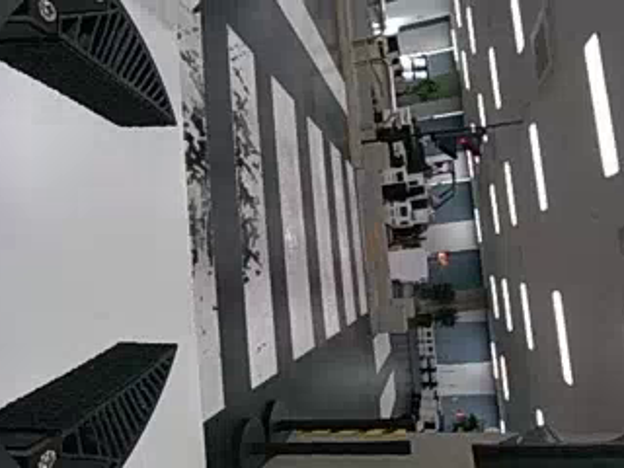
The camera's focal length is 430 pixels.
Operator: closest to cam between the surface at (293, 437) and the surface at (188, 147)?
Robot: the surface at (188, 147)
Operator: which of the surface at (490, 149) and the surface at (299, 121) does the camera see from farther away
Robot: the surface at (490, 149)
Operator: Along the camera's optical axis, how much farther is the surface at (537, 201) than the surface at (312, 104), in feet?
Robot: 5.6 feet
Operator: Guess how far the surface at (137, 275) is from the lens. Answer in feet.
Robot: 1.8 feet
